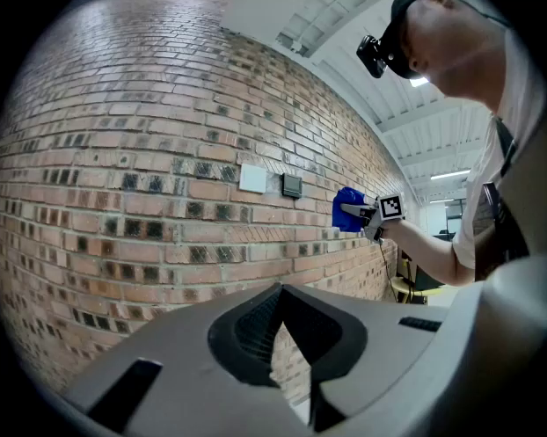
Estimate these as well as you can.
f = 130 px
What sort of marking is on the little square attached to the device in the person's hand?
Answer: A black-and-white square marker pattern
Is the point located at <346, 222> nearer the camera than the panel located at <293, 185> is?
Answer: yes
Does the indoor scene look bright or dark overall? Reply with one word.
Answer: Bright
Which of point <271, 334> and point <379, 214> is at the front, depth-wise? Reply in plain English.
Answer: The nearer one is point <271, 334>.
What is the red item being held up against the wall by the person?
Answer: It's blue, not red.
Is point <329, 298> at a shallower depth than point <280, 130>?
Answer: yes
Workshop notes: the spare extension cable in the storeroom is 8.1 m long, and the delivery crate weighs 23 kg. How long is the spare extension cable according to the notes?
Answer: The spare extension cable is 8.1 m long.
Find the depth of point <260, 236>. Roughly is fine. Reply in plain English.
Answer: Its depth is about 17 inches.
